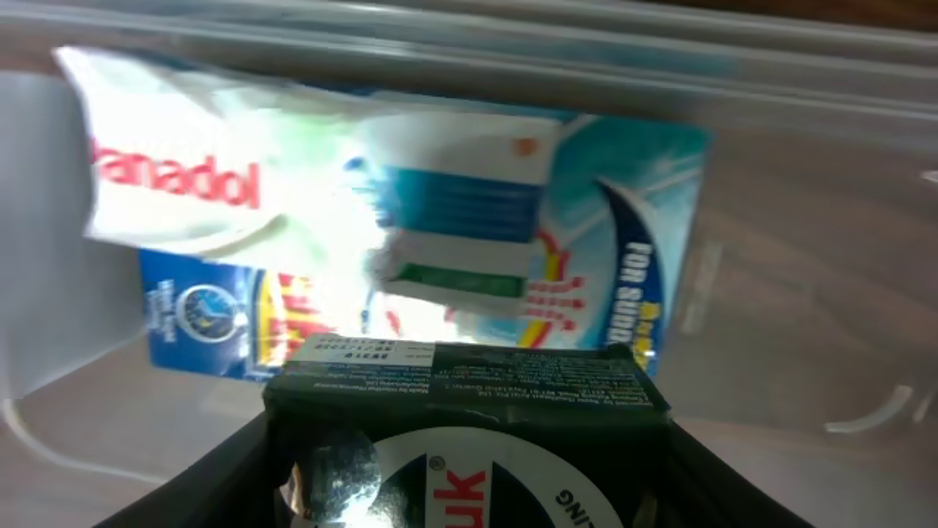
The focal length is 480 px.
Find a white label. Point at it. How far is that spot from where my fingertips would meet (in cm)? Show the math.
Where the fingertips would meet: pixel (463, 436), depth ~ 9.5 cm
White label: pixel (327, 346), depth ~ 8.9 cm
Forward = object depth - fingertip depth = 8.9 - 9.5 = -0.6 cm
Right of the fingertips ~ -2.6 cm
Down from the fingertips ~ -1.9 cm
Distance = sqrt(forward**2 + right**2 + down**2) = sqrt((-0.6)**2 + (-2.6)**2 + (-1.9)**2) = 3.3 cm
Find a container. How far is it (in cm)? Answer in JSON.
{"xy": [799, 367], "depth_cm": 18.2}
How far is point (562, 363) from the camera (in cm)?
8.8
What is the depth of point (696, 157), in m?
0.13
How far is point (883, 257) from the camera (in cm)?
16.8
